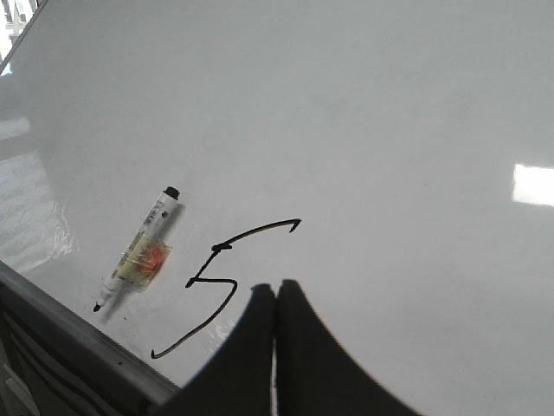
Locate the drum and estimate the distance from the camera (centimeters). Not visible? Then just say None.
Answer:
None
Find the marker and give the pixel. Not visible? Then just say None.
Answer:
[139, 252]
